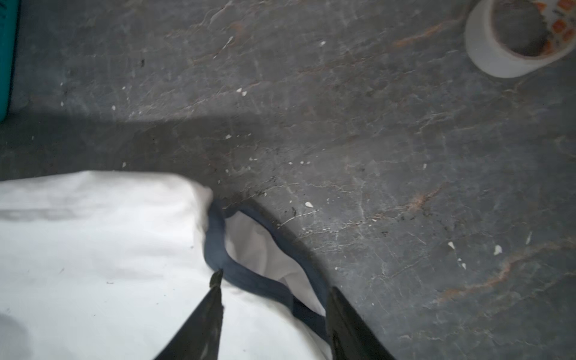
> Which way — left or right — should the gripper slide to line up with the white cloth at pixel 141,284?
left
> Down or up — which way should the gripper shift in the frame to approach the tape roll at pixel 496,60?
up
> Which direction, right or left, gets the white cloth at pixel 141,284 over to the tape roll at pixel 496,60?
right
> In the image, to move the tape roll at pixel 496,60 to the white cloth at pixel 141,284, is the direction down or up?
down
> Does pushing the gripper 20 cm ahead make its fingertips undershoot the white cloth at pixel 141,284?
no
